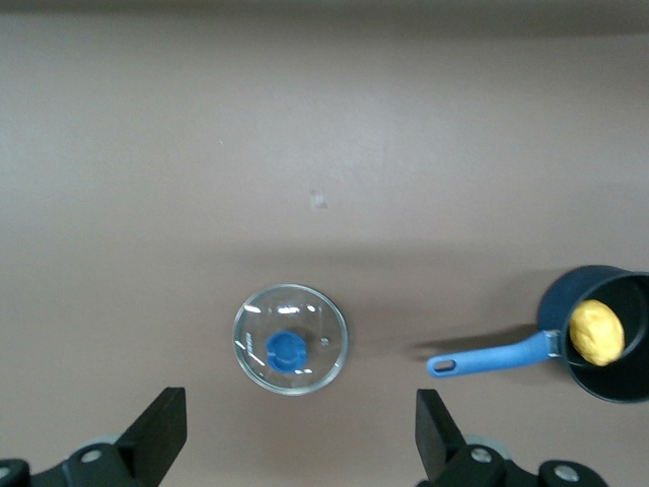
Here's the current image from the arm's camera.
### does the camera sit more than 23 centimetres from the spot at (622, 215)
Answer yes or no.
yes

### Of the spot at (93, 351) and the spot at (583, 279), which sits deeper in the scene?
spot at (93, 351)

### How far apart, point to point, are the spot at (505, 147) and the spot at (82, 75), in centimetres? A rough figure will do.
60

